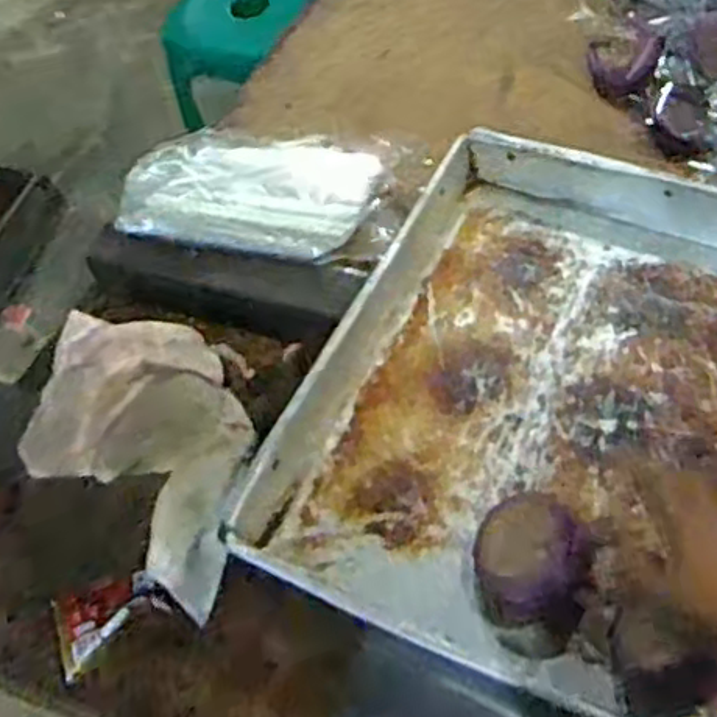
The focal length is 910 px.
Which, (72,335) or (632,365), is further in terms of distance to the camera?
(72,335)

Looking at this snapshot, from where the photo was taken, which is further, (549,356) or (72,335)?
(72,335)

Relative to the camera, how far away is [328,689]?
27.26 inches

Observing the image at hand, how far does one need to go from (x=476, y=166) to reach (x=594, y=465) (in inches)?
11.82

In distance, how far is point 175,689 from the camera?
0.72m

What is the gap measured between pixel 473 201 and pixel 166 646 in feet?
1.38

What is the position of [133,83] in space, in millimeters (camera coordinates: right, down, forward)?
(-505, -626, 2097)

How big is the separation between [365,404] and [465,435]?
8.2 cm

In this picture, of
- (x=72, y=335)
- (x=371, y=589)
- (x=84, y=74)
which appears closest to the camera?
(x=371, y=589)

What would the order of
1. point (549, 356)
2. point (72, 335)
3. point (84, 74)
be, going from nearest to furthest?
point (549, 356) < point (72, 335) < point (84, 74)

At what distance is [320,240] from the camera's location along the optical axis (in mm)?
831

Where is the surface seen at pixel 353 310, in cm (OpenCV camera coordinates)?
(-0.2, -3.8, 71.6)

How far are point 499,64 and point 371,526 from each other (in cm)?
55.3

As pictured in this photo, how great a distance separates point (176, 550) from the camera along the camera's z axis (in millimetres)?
696

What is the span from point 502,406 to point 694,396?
150 millimetres

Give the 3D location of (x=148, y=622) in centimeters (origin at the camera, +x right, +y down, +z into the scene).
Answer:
(-14.0, 17.7, 72.9)

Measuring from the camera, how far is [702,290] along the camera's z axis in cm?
74.5

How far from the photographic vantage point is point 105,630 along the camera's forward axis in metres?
0.73

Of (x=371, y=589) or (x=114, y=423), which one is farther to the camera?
(x=114, y=423)

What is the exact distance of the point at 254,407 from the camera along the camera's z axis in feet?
2.55

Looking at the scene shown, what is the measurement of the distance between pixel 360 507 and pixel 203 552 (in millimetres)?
110

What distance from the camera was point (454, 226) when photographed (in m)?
0.82

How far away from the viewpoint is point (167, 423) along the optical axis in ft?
2.42
